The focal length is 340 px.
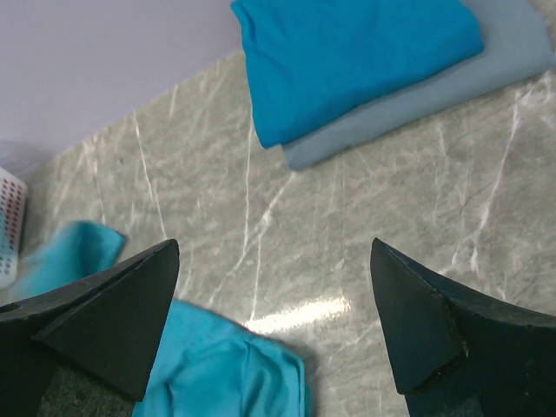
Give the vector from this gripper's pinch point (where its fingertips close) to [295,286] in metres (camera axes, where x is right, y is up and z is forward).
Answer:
(0.017, -0.066, 0.212)

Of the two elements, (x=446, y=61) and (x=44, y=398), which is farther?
(x=446, y=61)

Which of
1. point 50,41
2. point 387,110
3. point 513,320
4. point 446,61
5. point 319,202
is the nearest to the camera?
point 513,320

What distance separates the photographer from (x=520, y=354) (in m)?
0.05

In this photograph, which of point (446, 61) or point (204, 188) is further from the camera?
point (204, 188)

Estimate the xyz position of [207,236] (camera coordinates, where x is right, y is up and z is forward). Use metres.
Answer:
(-0.097, -0.038, 0.429)

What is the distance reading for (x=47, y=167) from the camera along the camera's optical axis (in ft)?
2.08

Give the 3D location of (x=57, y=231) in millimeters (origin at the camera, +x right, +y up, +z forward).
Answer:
(-379, -42, 565)

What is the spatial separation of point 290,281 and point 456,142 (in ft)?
0.72

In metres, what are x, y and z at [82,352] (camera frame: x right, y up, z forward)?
(-0.048, -0.035, 0.080)

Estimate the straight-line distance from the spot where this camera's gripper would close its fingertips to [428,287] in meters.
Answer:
0.07

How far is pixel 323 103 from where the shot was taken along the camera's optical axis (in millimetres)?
337

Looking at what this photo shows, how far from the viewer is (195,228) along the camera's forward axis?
1.449 feet

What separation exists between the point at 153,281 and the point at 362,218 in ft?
0.86

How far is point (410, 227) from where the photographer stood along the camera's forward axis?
0.33 m

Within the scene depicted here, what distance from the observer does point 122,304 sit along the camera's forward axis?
99 mm

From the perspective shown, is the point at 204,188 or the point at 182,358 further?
the point at 204,188

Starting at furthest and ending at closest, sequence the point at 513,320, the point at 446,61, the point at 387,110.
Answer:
1. the point at 387,110
2. the point at 446,61
3. the point at 513,320

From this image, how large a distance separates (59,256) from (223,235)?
10.41 inches

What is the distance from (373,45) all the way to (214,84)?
260mm

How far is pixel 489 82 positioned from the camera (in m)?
0.31

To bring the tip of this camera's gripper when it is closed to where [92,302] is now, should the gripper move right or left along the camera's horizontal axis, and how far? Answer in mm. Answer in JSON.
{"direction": "left", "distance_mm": 42}

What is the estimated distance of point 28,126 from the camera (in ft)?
1.83

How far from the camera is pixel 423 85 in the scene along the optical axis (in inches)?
12.75

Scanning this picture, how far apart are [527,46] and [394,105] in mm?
120

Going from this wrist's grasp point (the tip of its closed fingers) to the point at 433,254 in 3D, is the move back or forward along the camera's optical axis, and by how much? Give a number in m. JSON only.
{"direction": "forward", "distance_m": 0.164}

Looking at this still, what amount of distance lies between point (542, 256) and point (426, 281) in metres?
0.25
